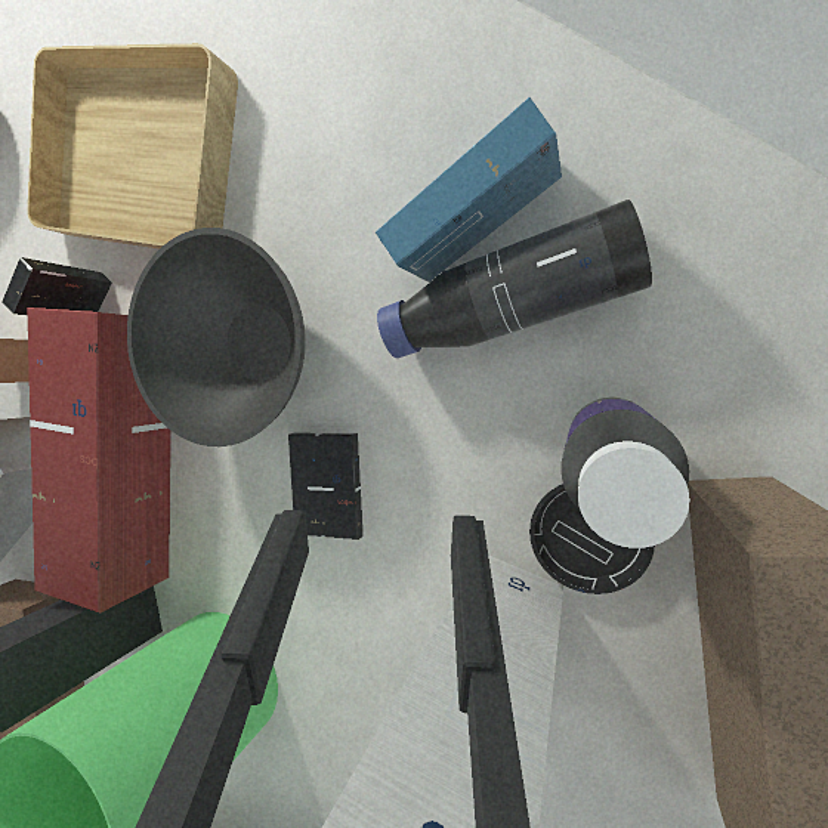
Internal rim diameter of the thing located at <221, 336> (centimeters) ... 11.9 cm
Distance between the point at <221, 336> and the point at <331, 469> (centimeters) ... 12.1 cm
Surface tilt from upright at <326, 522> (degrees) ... 90°
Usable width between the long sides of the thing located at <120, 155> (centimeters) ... 11.9 cm
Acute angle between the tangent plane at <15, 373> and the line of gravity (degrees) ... 0°
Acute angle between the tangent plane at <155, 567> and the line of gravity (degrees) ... 0°
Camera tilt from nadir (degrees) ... 20°
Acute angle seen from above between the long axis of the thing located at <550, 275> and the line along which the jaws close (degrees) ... 19°
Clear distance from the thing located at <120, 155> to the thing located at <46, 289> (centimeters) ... 2.4 cm
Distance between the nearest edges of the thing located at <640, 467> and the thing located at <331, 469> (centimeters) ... 13.0 cm
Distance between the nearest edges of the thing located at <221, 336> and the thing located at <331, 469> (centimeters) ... 2.4 cm
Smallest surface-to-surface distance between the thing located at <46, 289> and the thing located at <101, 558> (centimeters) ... 1.0 cm
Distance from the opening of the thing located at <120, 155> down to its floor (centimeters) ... 2.3 cm
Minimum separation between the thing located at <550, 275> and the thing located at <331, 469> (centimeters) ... 6.0 cm
